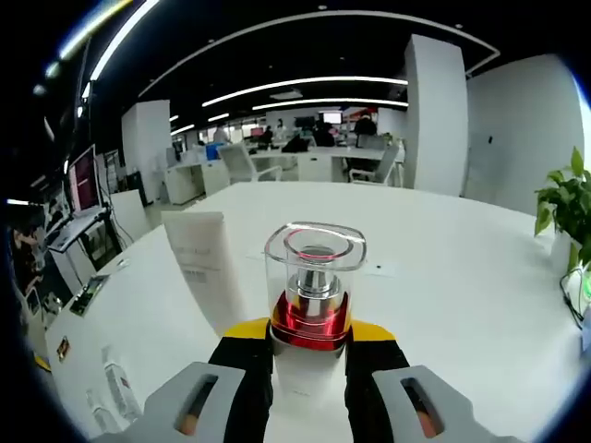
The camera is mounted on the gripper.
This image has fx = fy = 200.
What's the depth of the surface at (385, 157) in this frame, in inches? around 68.3 in
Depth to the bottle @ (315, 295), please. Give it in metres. around 0.078 m
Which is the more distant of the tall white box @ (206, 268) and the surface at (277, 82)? the surface at (277, 82)
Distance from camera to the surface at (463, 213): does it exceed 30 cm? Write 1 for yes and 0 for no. 1
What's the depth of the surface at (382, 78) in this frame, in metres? around 3.232 m
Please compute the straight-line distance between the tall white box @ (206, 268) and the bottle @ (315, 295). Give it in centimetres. around 7.5 cm
